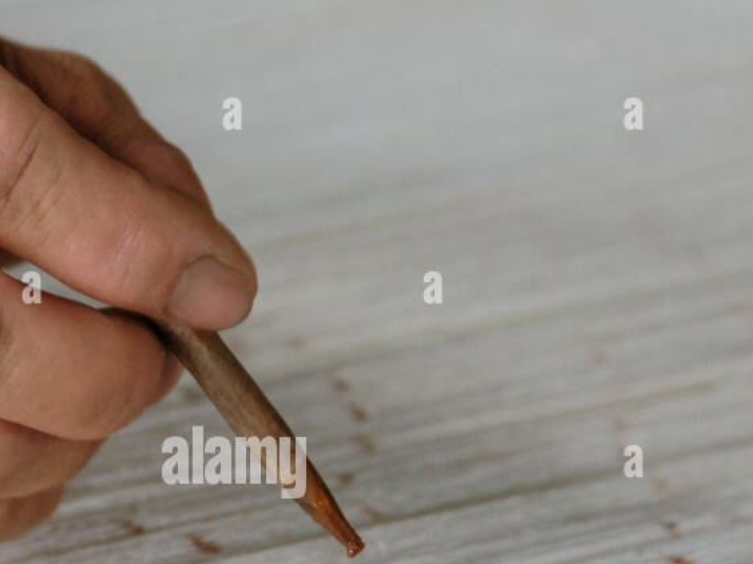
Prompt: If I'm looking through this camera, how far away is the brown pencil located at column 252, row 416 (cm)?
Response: 50.5 cm.

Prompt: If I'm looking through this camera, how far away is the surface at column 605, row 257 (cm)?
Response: 66.2 cm.

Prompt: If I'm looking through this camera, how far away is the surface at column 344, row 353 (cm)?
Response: 61.9 cm.

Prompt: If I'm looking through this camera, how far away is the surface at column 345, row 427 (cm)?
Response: 58.8 cm.

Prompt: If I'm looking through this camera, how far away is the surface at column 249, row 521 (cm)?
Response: 54.8 cm.

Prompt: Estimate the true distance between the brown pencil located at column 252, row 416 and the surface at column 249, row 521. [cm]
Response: 4.7 cm.

